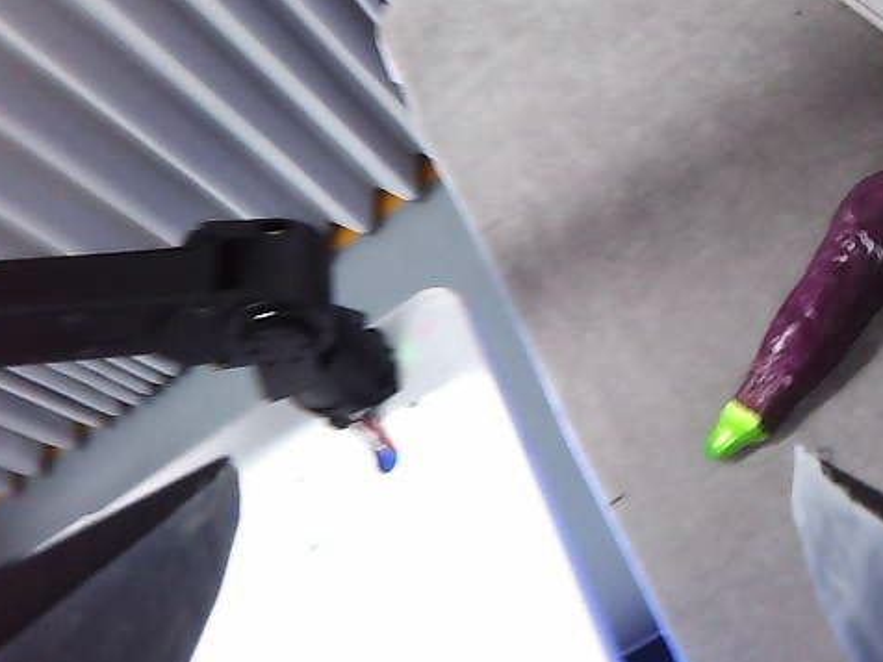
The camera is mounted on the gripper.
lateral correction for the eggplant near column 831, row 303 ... right
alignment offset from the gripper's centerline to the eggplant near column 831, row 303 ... 5.7 inches right and 2.6 inches down
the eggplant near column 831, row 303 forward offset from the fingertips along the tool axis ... 10.1 inches
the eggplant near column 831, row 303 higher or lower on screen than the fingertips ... higher
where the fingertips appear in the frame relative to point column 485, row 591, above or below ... above
